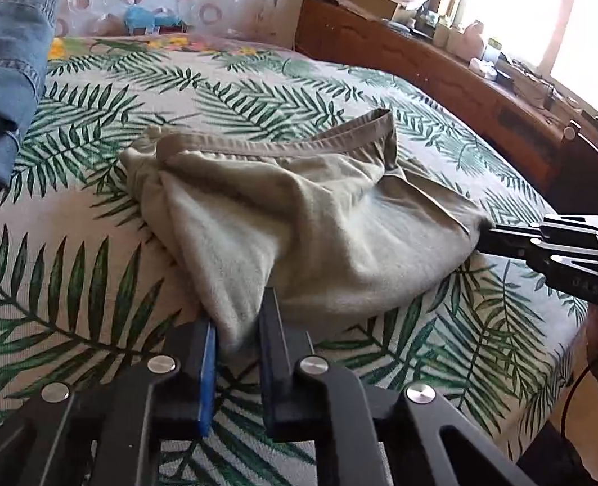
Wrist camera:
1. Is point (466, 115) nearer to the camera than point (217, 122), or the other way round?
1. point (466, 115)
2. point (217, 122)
2. point (217, 122)
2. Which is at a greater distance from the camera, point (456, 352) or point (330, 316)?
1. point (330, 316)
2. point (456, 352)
2. point (456, 352)
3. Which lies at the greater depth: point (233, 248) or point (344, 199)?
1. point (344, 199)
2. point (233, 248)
1. point (344, 199)
